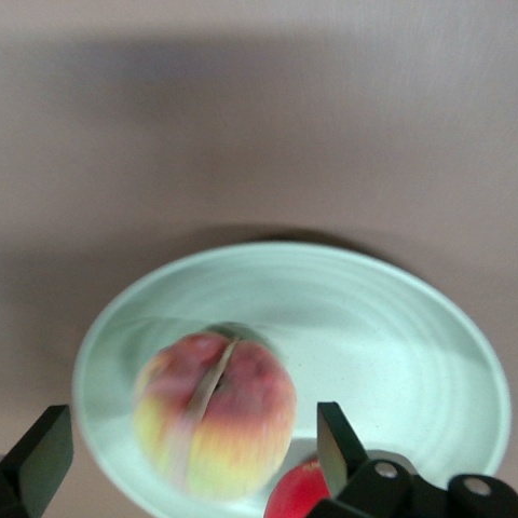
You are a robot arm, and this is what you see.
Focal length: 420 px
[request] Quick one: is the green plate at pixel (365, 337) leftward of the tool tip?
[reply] No
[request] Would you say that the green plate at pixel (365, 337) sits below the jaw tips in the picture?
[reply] No.
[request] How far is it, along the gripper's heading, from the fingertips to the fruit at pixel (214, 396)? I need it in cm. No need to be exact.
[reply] Approx. 2 centimetres.
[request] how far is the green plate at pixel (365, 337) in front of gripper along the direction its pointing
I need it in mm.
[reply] About 53 millimetres along the axis.
